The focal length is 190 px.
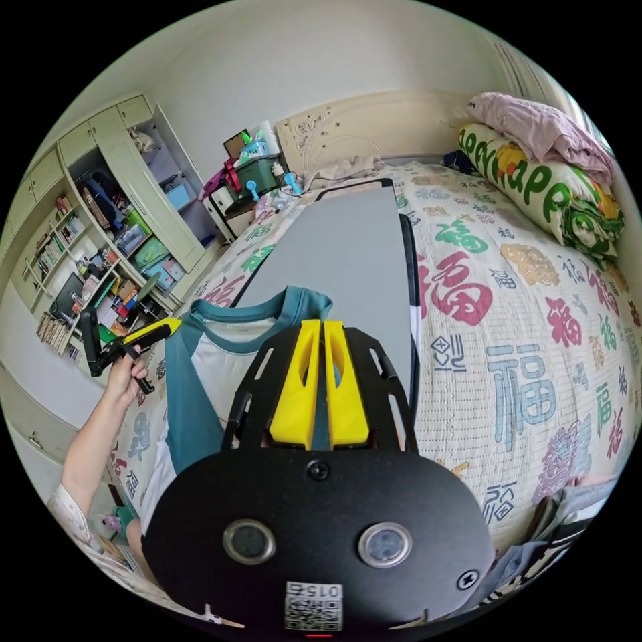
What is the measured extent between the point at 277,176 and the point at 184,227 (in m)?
2.04

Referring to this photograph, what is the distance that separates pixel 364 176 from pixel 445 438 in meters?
2.17

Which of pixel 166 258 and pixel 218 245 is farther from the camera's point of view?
pixel 218 245

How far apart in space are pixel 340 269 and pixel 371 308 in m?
0.25

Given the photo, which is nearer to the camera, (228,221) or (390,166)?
(390,166)

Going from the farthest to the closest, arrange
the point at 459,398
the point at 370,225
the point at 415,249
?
the point at 370,225 → the point at 415,249 → the point at 459,398

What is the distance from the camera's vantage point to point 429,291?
1.861 ft

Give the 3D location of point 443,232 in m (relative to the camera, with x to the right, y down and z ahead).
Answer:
(0.601, -0.444, 0.720)

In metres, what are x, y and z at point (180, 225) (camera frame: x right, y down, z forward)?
(-2.507, -1.808, 2.593)

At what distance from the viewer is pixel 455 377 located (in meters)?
0.40

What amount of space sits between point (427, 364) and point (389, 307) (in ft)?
0.70

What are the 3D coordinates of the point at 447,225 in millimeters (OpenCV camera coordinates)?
(654, -504, 745)

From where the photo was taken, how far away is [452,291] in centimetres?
53.8

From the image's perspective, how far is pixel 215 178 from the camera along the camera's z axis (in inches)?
77.36

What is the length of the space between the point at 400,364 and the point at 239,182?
2899 mm

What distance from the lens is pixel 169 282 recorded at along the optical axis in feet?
8.97

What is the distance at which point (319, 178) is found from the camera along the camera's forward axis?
1722 millimetres

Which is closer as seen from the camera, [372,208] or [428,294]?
[428,294]

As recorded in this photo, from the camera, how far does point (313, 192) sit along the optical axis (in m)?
1.66

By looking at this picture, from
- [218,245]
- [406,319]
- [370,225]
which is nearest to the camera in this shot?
[406,319]

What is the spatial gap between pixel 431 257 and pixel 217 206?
296.5cm

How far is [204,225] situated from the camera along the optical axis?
127.92 inches

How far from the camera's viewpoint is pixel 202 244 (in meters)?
3.31
